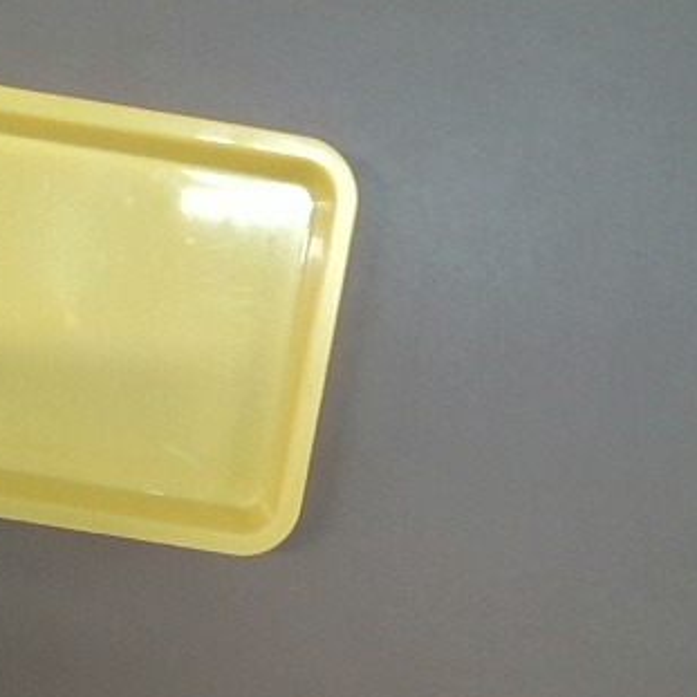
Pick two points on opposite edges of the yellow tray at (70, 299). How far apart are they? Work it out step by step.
Real size ≈ 26.0 cm
Opposite edges: (25, 518), (93, 105)
Apparent size = √((93 - 25)² + (518 - 105)²) = 419 px
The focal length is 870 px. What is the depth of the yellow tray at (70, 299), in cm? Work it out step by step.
Distance = focal length · real size / apparent size = 870 · 26.0 / 419 = 54.0 cm
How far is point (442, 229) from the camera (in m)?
0.55
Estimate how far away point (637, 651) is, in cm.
59.7
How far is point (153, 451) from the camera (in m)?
0.58
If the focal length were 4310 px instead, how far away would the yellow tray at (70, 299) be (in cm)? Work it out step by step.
Distance = focal length · real size / apparent size = 4310 · 26.0 / 419 = 267.4 cm
